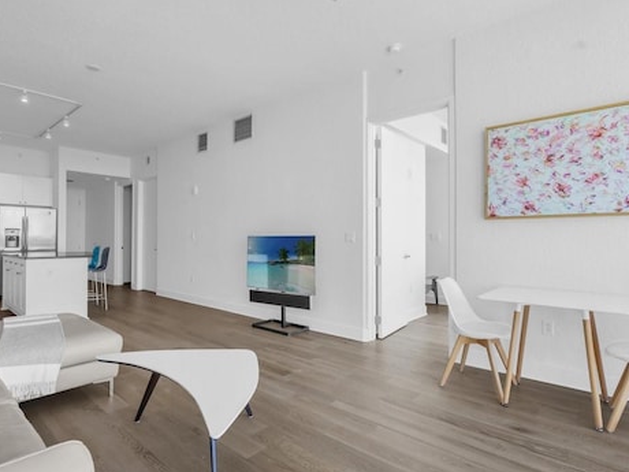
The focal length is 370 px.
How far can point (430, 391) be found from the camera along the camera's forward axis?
9.33ft

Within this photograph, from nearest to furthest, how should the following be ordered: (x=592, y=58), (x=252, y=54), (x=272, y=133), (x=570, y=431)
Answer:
(x=570, y=431)
(x=592, y=58)
(x=252, y=54)
(x=272, y=133)

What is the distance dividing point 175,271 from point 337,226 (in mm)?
3715

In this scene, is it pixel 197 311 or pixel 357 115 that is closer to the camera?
pixel 357 115

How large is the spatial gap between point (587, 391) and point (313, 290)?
259 cm

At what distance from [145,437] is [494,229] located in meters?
3.09

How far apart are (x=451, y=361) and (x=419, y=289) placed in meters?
2.40

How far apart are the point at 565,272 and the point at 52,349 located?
12.3ft

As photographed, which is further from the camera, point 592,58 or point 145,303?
point 145,303

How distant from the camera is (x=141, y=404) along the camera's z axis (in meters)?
2.30

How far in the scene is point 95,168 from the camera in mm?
7601

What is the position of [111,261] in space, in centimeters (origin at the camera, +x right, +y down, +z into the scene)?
(-491, 63, 881)

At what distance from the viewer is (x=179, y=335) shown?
425 centimetres

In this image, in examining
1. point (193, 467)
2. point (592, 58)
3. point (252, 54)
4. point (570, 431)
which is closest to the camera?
point (193, 467)

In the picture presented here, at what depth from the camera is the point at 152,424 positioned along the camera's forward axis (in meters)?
2.27

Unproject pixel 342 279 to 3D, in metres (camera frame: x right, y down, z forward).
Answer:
(0.32, 0.51, 4.33)

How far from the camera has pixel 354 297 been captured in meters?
4.22

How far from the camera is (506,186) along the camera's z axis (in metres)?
3.25

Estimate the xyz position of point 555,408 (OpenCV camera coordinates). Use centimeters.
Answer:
(165, 119, 260)

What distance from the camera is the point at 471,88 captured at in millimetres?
3492

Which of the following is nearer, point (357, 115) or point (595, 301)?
point (595, 301)

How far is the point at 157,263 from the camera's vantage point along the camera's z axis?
718 cm

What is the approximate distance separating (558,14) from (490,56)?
525 mm
